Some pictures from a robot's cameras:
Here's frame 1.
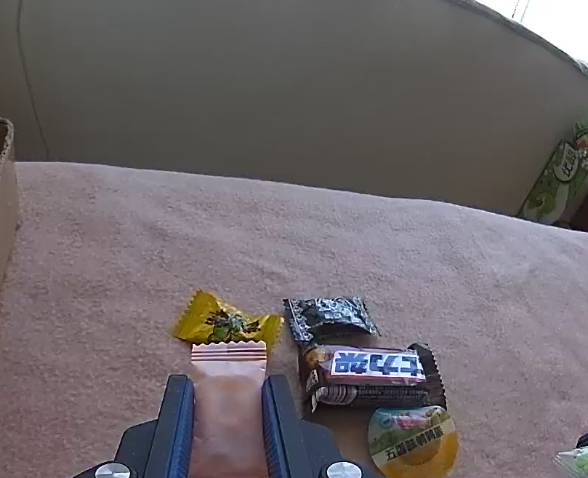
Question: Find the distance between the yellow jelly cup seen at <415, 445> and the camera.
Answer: 177 millimeters

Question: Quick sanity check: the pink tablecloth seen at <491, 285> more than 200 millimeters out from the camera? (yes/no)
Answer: Yes

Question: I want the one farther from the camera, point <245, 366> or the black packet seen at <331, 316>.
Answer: The black packet seen at <331, 316>

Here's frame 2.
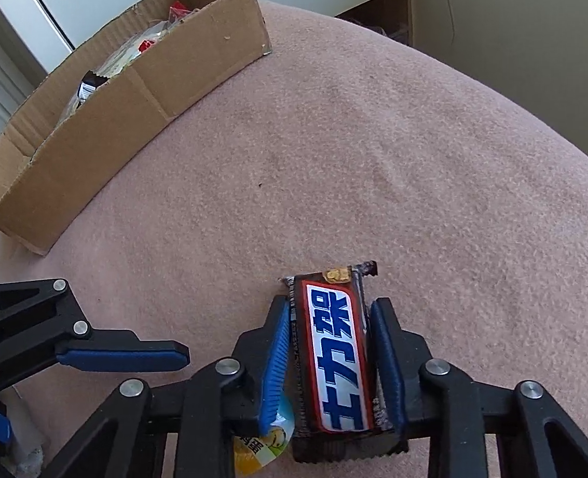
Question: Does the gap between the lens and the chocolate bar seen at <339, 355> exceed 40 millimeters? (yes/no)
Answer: Yes

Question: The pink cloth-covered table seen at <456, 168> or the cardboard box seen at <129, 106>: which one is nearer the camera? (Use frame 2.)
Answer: The pink cloth-covered table

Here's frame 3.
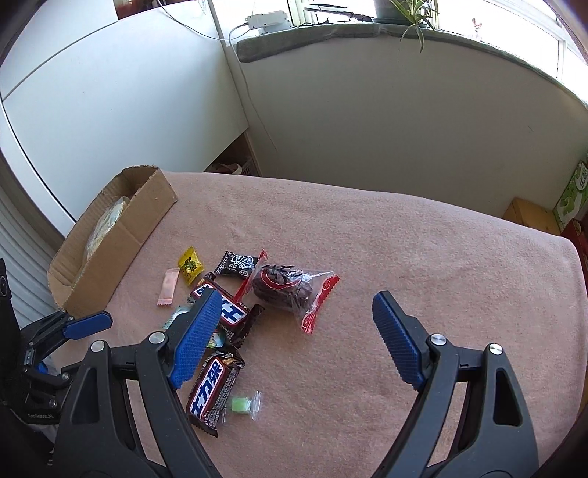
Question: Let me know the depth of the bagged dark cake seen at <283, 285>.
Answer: 167 millimeters

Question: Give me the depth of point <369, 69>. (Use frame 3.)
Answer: 430 millimeters

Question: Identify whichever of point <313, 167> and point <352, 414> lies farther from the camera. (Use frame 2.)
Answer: Point <313, 167>

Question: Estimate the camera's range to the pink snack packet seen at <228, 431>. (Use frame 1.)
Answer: 110 millimeters

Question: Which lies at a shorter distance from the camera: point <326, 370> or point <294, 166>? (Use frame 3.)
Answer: Point <326, 370>

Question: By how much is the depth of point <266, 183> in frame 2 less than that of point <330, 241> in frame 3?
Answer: 56 millimeters

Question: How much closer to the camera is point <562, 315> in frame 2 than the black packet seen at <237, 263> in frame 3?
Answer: 117 millimeters

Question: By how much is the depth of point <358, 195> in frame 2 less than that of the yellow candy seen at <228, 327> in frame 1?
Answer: 59 millimeters

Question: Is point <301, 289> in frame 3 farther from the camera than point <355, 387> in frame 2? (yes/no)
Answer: Yes

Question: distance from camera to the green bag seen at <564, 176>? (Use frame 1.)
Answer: 905 millimeters

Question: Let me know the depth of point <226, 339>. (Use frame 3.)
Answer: 165 millimeters

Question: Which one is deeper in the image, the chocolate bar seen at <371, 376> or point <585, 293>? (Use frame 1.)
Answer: Point <585, 293>

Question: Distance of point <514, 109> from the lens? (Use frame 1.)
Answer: 831 millimeters

